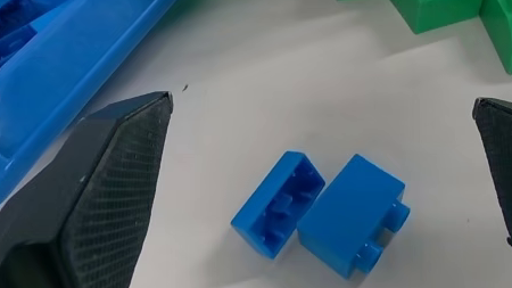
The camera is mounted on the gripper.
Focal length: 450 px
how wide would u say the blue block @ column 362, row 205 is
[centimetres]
Around 2.1 cm across.
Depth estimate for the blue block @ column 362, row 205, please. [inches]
Looks like 5.3 in.
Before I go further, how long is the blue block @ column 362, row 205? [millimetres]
Roughly 33 mm.
